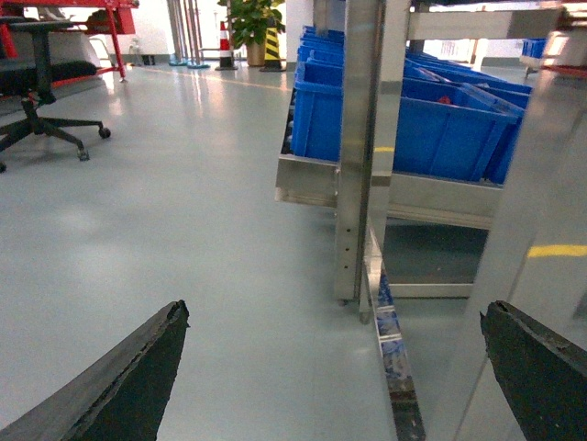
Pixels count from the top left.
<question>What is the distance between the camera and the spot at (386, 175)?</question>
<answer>68 cm</answer>
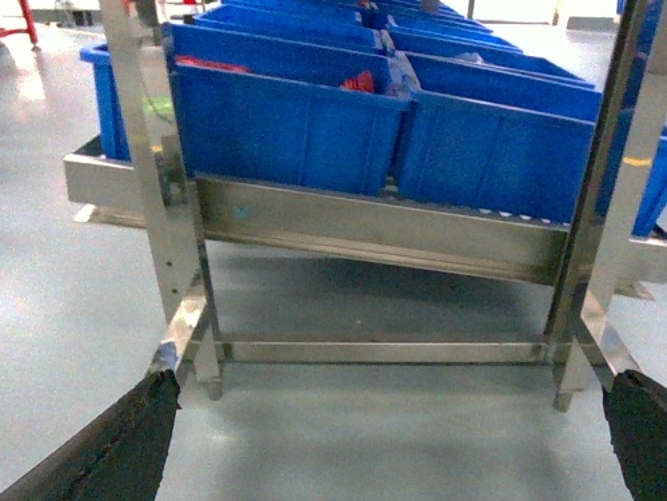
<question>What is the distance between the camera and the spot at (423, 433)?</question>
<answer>82 cm</answer>
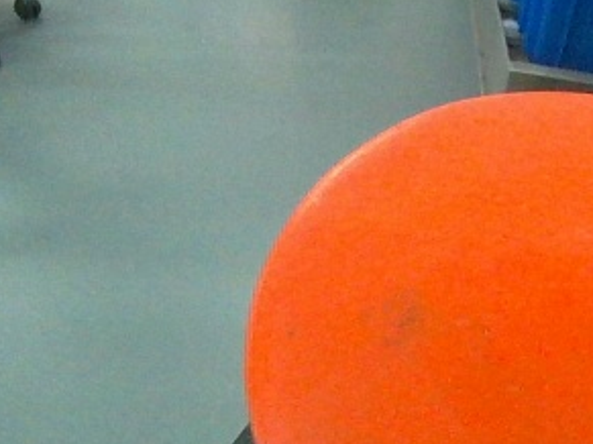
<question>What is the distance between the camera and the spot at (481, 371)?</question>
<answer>6 cm</answer>
